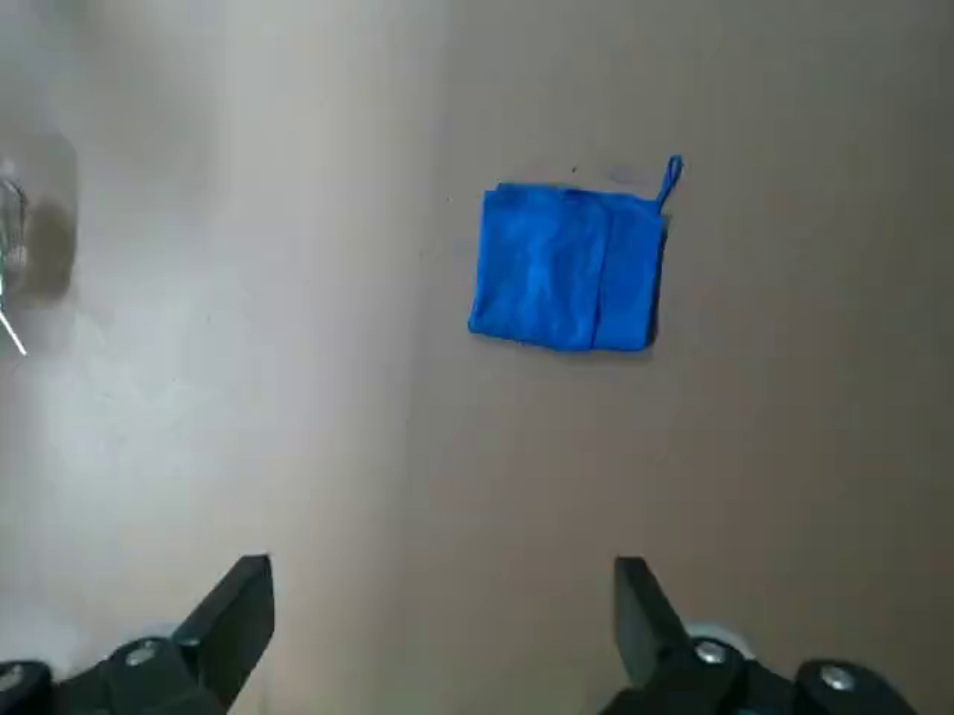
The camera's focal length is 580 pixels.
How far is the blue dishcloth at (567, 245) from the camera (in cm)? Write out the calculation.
True span ≈ 17.2 cm
Edge pixels: (482, 235), (661, 258)
Span in the image = √((661 − 482)² + (258 − 235)²) = 180 px
Distance from the camera = focal length × true span ÷ span in the image = 580 × 17.2 ÷ 180 = 55.4 cm
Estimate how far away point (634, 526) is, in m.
0.60
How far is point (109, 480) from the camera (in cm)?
60.3
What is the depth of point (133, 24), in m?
0.53
